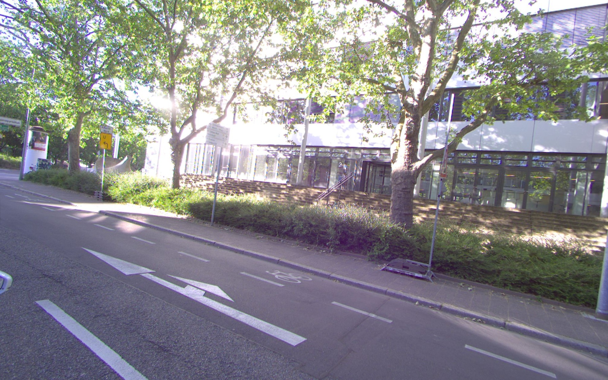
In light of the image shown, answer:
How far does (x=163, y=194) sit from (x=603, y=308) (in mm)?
14015

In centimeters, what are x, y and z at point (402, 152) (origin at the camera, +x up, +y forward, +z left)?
(123, 869, -271)

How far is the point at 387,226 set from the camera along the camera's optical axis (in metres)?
8.47

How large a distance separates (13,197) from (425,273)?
1656cm

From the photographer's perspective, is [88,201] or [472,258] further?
[88,201]

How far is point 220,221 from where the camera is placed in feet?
37.7

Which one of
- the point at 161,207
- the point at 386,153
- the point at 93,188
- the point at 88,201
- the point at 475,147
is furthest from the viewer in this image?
the point at 386,153

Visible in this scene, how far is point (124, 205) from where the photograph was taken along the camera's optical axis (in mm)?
14398

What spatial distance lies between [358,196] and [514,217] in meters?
7.36

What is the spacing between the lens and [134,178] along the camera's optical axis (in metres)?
16.5

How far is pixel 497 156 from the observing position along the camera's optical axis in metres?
22.2

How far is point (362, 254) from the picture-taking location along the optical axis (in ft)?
27.9

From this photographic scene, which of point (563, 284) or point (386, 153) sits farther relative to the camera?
point (386, 153)

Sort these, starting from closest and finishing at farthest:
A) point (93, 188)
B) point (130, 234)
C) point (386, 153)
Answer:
point (130, 234) < point (93, 188) < point (386, 153)

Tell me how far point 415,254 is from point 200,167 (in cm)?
2548

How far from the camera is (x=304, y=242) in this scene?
9.58 meters

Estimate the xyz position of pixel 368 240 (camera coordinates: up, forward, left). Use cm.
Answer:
(-108, 839, -169)

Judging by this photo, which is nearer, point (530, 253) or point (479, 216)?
point (530, 253)

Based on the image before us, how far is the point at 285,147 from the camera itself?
2657 cm

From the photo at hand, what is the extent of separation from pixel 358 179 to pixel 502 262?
15580 millimetres

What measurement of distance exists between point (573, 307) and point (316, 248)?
5.82 meters

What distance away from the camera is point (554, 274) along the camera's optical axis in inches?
261

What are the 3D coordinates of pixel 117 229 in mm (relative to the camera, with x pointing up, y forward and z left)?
(-854, 8957, 5395)
